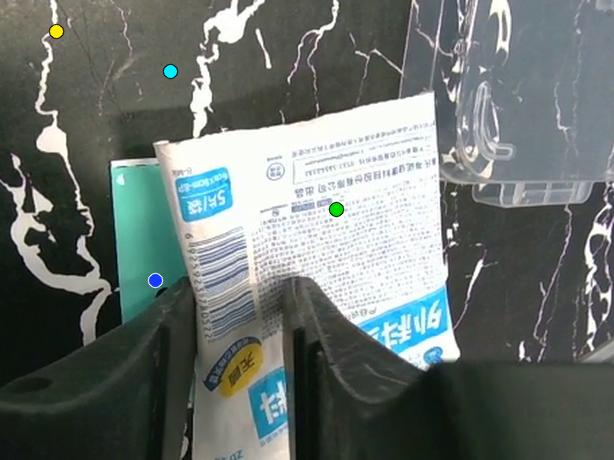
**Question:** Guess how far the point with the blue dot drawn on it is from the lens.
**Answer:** 147 millimeters

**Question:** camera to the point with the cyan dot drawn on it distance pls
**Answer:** 136 millimeters

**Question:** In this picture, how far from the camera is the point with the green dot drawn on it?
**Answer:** 148 millimeters

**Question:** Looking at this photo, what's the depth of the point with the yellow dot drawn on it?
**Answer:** 118 millimeters

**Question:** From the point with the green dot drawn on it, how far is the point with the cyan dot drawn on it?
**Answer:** 58 millimeters

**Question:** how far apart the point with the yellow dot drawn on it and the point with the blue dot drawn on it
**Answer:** 68 millimeters

